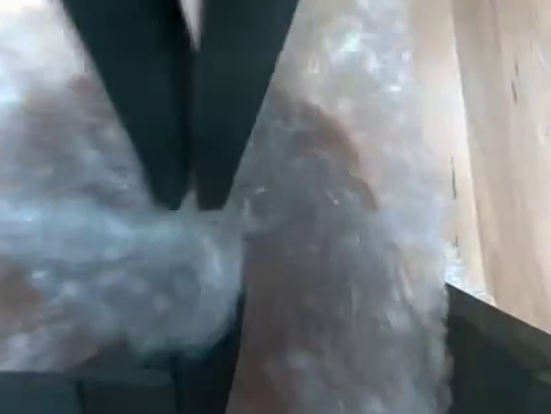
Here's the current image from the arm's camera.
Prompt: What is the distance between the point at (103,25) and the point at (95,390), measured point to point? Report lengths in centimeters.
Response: Around 5 centimeters.

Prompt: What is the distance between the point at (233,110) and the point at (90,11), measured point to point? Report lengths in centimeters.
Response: Around 3 centimeters.

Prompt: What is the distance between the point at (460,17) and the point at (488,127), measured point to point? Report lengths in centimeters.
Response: Around 4 centimeters.

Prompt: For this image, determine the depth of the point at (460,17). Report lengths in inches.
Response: Around 6 inches.

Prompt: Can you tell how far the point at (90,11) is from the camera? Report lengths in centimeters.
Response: Around 6 centimeters.

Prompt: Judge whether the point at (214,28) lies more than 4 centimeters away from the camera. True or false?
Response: True.

